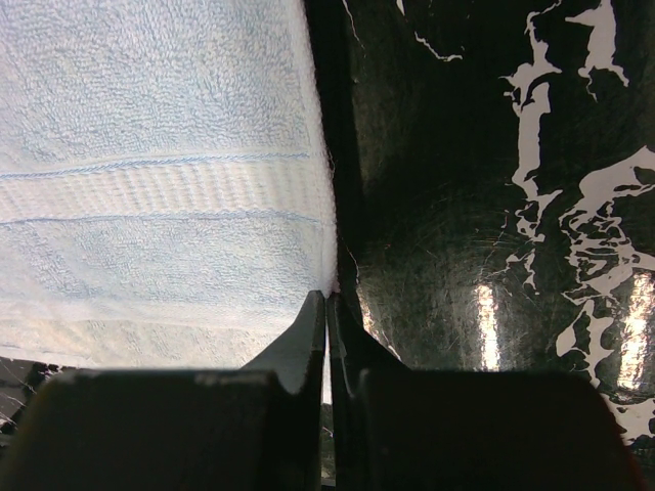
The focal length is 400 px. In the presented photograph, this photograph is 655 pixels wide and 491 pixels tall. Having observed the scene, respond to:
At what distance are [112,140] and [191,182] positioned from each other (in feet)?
0.11

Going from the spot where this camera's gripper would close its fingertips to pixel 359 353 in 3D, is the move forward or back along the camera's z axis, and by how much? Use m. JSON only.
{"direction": "back", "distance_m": 0.060}

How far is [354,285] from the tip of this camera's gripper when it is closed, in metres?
0.02

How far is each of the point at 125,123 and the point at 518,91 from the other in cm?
12.9

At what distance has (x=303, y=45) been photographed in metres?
0.11

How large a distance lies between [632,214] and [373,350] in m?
0.09

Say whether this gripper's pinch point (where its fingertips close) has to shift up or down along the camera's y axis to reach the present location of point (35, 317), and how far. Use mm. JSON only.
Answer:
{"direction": "down", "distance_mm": 21}

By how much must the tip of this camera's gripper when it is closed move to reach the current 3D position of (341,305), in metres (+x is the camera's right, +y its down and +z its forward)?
(0.005, -0.002, -0.021)

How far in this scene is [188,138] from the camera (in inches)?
5.48

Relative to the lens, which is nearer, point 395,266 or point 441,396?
point 441,396

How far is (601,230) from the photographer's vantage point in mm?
123

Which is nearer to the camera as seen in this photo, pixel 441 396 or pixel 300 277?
pixel 441 396

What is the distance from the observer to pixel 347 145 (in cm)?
12.7

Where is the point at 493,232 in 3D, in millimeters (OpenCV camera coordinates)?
(54, -6, 133)

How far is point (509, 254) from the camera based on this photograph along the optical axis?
136mm

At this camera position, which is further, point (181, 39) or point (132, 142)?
point (132, 142)

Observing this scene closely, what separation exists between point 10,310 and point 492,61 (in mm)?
287

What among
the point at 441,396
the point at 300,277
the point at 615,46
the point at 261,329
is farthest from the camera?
the point at 261,329

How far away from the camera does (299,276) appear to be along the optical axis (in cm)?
16.5

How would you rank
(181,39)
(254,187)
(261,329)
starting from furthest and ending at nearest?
(261,329), (254,187), (181,39)

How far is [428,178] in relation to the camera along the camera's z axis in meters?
0.13

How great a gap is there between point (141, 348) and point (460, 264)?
183 millimetres

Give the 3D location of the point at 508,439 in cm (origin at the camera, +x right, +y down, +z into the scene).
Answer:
(1.4, 1.5, 3.1)

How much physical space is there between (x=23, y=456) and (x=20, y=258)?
0.739 feet

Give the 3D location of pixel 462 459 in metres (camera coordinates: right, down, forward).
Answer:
(0.010, 0.016, 0.030)

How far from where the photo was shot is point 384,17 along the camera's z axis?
0.10 metres

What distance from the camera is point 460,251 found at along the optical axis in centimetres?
14.0
